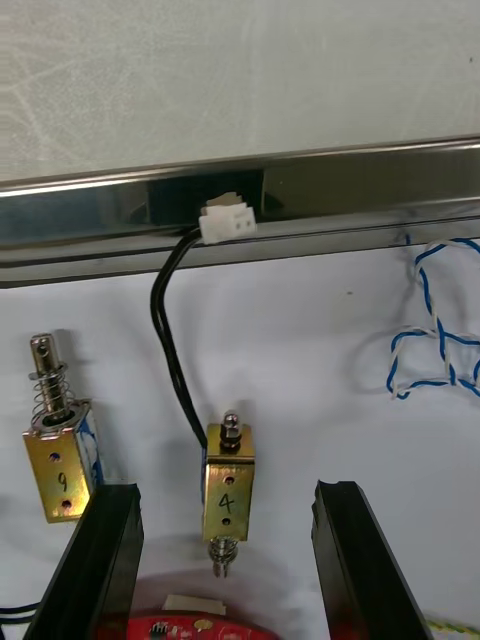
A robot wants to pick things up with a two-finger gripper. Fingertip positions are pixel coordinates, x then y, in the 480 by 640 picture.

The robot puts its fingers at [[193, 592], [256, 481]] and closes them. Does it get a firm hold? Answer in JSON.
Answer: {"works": false, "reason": "finger_hits_object"}

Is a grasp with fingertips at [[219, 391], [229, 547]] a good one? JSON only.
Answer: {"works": false, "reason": "slips"}

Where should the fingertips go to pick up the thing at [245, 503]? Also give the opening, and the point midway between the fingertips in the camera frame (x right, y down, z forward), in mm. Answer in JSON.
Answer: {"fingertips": [[164, 498], [281, 496]], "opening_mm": 37, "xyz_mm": [-2, 59, 123]}

